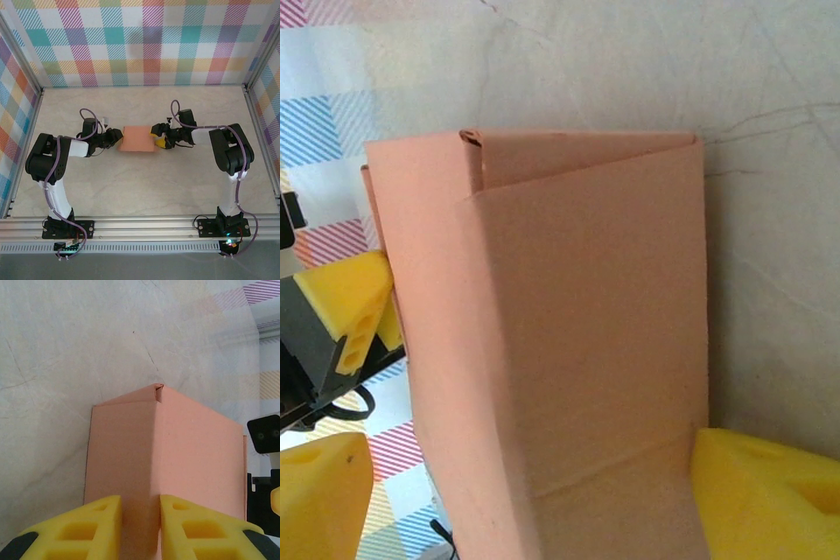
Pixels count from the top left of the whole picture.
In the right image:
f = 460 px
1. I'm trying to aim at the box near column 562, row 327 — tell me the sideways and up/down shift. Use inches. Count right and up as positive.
[0.2, 1.3]
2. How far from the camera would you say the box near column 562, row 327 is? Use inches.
3.0
